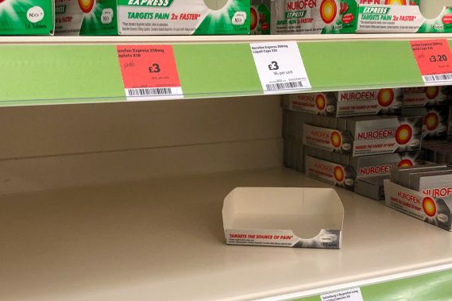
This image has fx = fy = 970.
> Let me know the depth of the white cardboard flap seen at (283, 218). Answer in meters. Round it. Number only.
1.05
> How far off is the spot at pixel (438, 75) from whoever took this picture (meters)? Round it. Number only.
0.85
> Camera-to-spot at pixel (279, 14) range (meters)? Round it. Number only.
0.93
